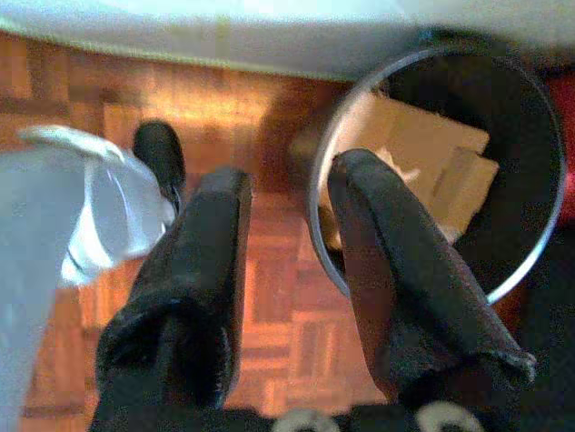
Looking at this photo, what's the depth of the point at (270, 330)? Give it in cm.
74.2 cm
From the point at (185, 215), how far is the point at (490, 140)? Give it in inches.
21.1 in
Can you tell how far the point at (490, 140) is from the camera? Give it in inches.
19.8 in
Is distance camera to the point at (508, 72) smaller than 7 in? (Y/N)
N
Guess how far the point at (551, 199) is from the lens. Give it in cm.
43.0 cm
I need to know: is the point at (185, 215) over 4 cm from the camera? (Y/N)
Y
